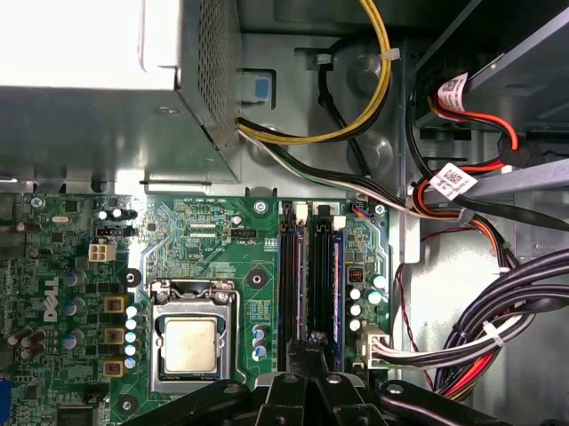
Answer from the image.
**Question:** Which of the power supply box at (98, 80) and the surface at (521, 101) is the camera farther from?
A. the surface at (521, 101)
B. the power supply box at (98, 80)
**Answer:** A.

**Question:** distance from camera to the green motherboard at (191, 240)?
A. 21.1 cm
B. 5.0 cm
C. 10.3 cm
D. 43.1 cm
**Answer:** A.

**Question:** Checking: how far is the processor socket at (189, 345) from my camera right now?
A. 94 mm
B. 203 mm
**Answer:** B.

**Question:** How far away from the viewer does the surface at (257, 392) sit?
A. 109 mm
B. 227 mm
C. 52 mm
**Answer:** A.

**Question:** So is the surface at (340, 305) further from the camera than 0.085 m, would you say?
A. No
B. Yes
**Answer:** B.

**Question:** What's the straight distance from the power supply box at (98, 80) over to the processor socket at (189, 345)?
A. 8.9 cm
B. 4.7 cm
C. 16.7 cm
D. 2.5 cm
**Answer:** C.

